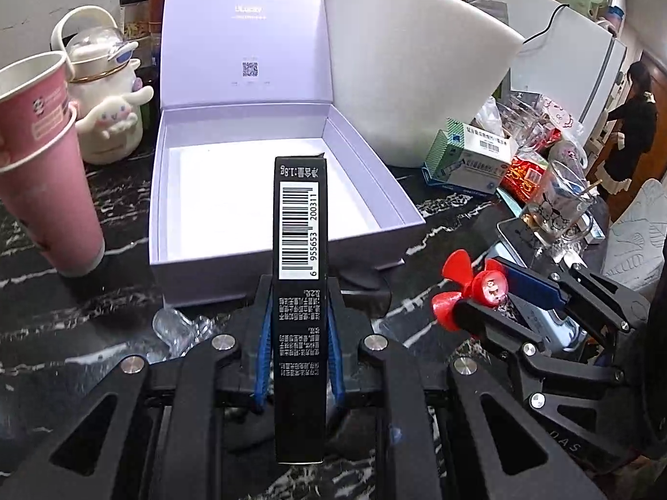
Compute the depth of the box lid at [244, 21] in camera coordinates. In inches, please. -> 12.9 in
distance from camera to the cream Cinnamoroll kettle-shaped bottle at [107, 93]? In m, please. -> 0.254 m
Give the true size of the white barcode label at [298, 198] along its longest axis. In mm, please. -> 32 mm
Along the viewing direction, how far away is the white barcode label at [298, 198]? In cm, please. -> 9.8 cm
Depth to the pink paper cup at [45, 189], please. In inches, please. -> 5.6 in
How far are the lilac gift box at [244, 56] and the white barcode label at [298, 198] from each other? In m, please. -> 0.310 m
